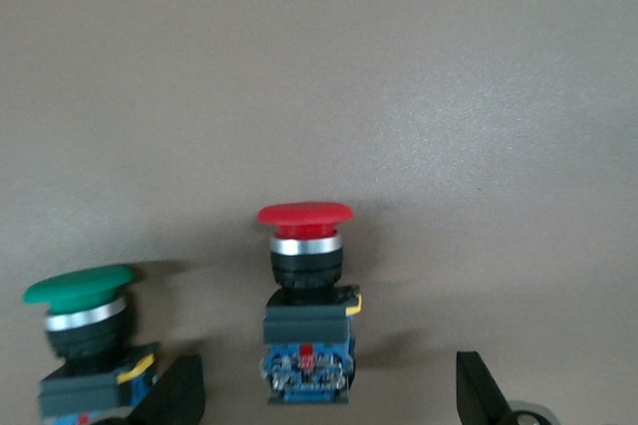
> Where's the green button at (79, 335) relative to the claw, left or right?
In this image, the green button at (79, 335) sits on the gripper's left.
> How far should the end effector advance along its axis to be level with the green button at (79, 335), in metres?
Depth-wise, along the approach, the green button at (79, 335) lies in front of the fingers by 0.012m.
